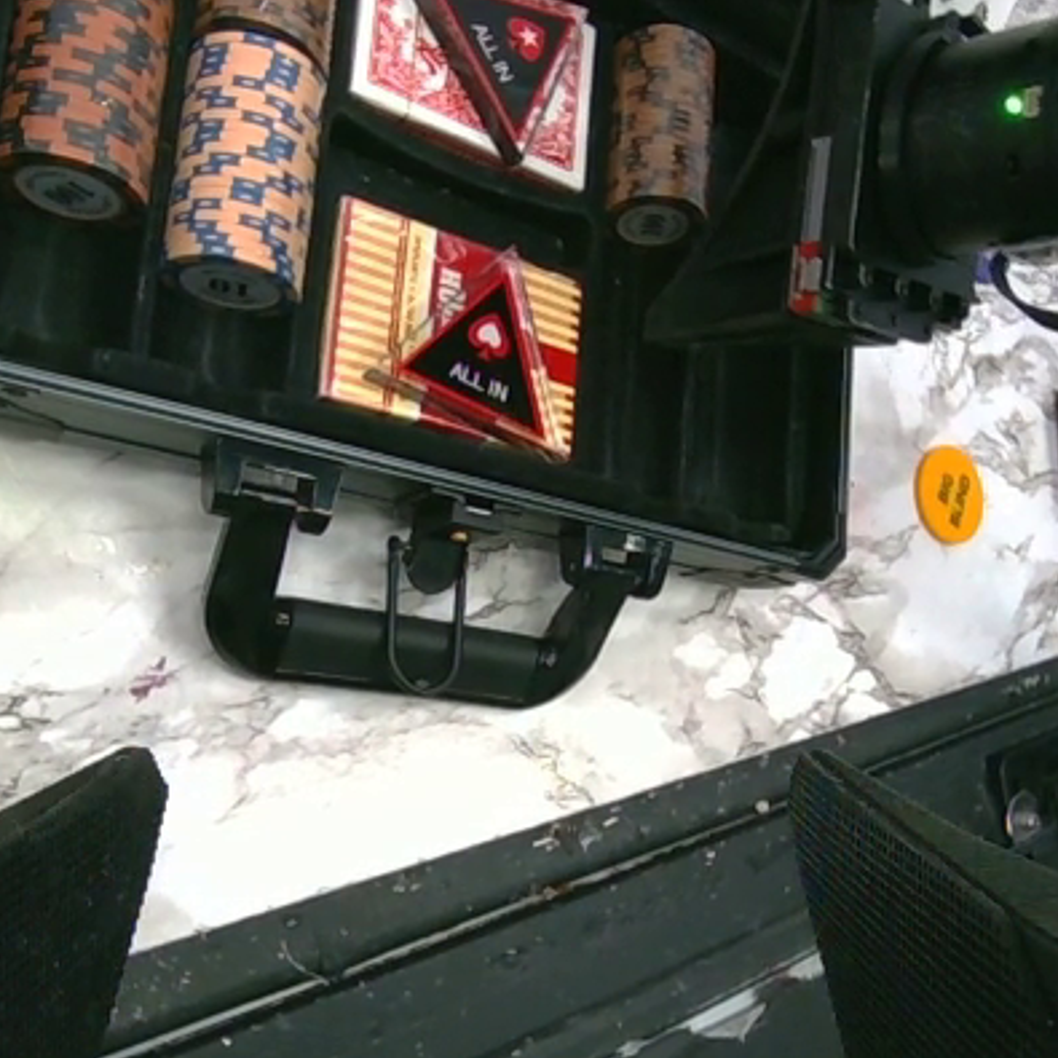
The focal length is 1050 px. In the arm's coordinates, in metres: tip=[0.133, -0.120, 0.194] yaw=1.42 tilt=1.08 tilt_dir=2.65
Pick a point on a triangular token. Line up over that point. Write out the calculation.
Triangular token: pixel (507, 38)
Where the gripper would land: (157, 764)
Error right in the image ~ 0.096 m
Error up in the image ~ 0.243 m
Image right, in the arm's axes = (cos(yaw), sin(yaw)) = (cos(1.42), sin(1.42)) = (0.150, 0.989)
Image up, in the arm's axes = (-sin(yaw), cos(yaw)) = (-0.989, 0.150)
Move = error right * image right + error up * image up = 0.096 * (0.150, 0.989) + 0.243 * (-0.989, 0.150) = (-0.226, 0.131) m
Goal = tip + move = (0.133, -0.120) + (-0.226, 0.131) = (-0.093, 0.011) m
Distance to move = sqrt((-0.226)**2 + 0.131**2) = 0.261 m
Lined up before the move (within 0.02 m)? 0.261 >= 0.02, so no
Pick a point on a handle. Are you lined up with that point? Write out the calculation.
Handle: pixel (282, 638)
Where the gripper would land: (157, 764)
Error right in the image ~ 0.030 m
Error up in the image ~ 0.037 m
Image right, in the arm's axes = (cos(yaw), sin(yaw)) = (cos(1.42), sin(1.42)) = (0.150, 0.989)
Image up, in the arm's axes = (-sin(yaw), cos(yaw)) = (-0.989, 0.150)
Move = error right * image right + error up * image up = 0.030 * (0.150, 0.989) + 0.037 * (-0.989, 0.150) = (-0.032, 0.035) m
Goal = tip + move = (0.133, -0.120) + (-0.032, 0.035) = (0.101, -0.085) m
Distance to move = sqrt((-0.032)**2 + 0.035**2) = 0.047 m
Lined up (within 0.02 m)? 0.047 >= 0.02, so no
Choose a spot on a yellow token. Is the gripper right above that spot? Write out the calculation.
Yellow token: pixel (949, 486)
Where the gripper would land: (157, 764)
Error right in the image ~ 0.373 m
Error up in the image ~ 0.135 m
Image right, in the arm's axes = (cos(yaw), sin(yaw)) = (cos(1.42), sin(1.42)) = (0.150, 0.989)
Image up, in the arm's axes = (-sin(yaw), cos(yaw)) = (-0.989, 0.150)
Move = error right * image right + error up * image up = 0.373 * (0.150, 0.989) + 0.135 * (-0.989, 0.150) = (-0.078, 0.389) m
Goal = tip + move = (0.133, -0.120) + (-0.078, 0.389) = (0.055, 0.269) m
Distance to move = sqrt((-0.078)**2 + 0.389**2) = 0.397 m
Lined up (within 0.02 m)? 0.397 >= 0.02, so no
